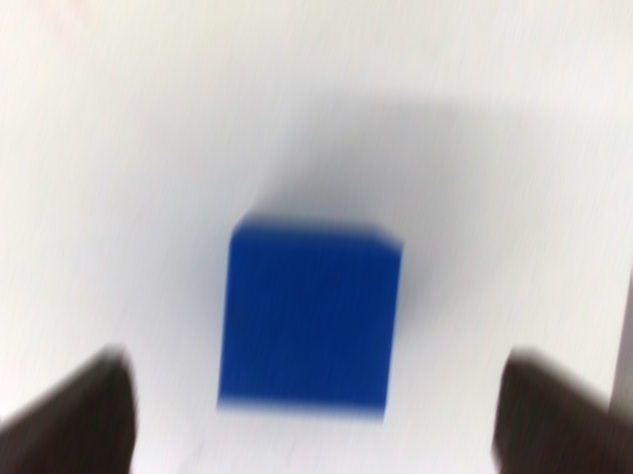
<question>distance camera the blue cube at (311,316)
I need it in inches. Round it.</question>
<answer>7 in</answer>
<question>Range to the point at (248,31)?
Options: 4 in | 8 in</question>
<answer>8 in</answer>
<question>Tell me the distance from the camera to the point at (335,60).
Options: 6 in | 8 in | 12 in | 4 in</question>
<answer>8 in</answer>
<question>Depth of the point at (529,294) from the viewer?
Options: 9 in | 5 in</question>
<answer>9 in</answer>
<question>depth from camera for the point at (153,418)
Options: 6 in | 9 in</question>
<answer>9 in</answer>
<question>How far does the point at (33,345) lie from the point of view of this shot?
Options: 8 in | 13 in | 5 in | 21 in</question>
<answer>8 in</answer>
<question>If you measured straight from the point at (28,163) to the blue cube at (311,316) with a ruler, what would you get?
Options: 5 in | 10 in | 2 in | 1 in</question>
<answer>5 in</answer>
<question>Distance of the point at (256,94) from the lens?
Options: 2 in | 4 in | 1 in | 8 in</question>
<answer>8 in</answer>
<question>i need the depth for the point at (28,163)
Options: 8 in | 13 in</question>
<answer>8 in</answer>
